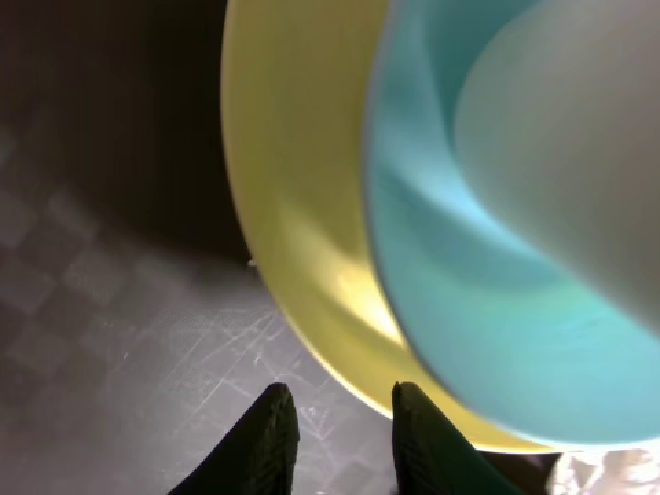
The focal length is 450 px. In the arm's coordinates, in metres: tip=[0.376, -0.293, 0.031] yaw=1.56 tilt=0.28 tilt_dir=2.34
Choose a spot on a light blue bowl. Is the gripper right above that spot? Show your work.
Light blue bowl: pixel (546, 359)
Where the gripper would land: (324, 380)
Offset right in the picture ≈ 0.053 m
Offset up in the picture ≈ 0.005 m
Picture right, in the arm's axes = (cos(yaw), sin(yaw)) = (cos(1.56), sin(1.56)) = (0.011, 1.000)
Picture up, in the arm's axes = (-sin(yaw), cos(yaw)) = (-1.000, 0.011)
Move = offset right × picture right + offset up × picture up = 0.053 × (0.011, 1.000) + 0.005 × (-1.000, 0.011) = (-0.004, 0.053) m
New position = tip + move = (0.376, -0.293) + (-0.004, 0.053) = (0.372, -0.240) m
Length of the move = √((-0.004)² + 0.053²) = 0.053 m
Lined up (within 0.02 m)? 0.053 ≥ 0.02, so no
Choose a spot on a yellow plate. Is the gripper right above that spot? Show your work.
Yellow plate: pixel (299, 41)
Where the gripper would land: (324, 380)
Offset right in the picture ≈ -0.004 m
Offset up in the picture ≈ 0.075 m
Picture right, in the arm's axes = (cos(yaw), sin(yaw)) = (cos(1.56), sin(1.56)) = (0.011, 1.000)
Picture up, in the arm's axes = (-sin(yaw), cos(yaw)) = (-1.000, 0.011)
Move = offset right × picture right + offset up × picture up = -0.004 × (0.011, 1.000) + 0.075 × (-1.000, 0.011) = (-0.075, -0.003) m
New position = tip + move = (0.376, -0.293) + (-0.075, -0.003) = (0.301, -0.296) m
Length of the move = √((-0.075)² + (-0.003)²) = 0.075 m
Lined up (within 0.02 m)? 0.075 ≥ 0.02, so no
